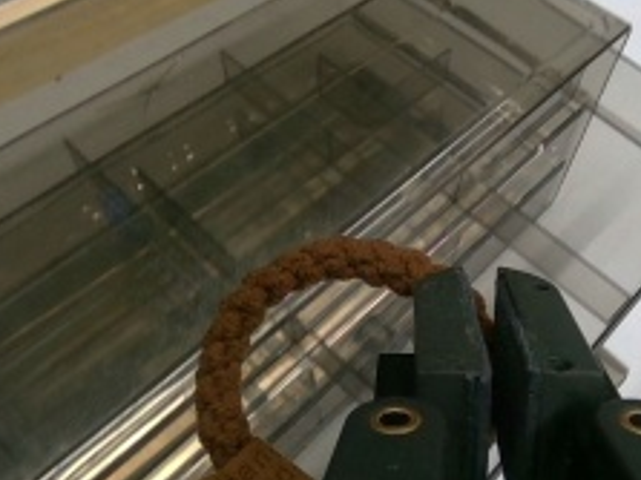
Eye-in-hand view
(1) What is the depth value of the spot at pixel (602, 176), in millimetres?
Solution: 309 mm
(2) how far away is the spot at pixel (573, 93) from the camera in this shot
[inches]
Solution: 8.2 in
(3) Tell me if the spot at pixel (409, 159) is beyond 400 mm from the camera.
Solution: no
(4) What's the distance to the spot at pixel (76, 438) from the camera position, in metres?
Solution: 0.139 m
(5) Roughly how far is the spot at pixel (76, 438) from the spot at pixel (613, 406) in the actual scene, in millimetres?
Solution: 113 mm
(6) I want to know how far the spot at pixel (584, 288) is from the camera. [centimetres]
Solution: 17.4 cm
